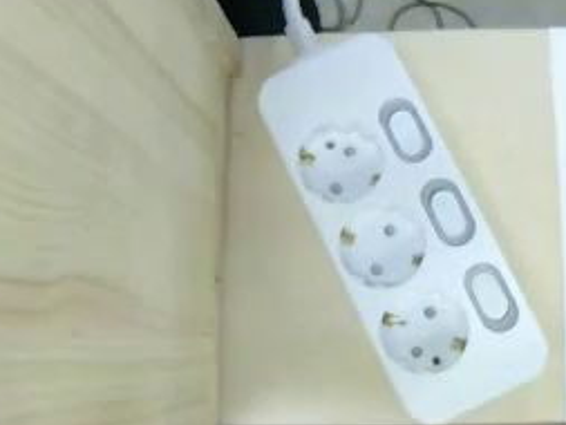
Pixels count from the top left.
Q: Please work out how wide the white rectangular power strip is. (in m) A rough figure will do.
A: around 0.07m
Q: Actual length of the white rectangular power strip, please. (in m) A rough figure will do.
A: around 0.17m
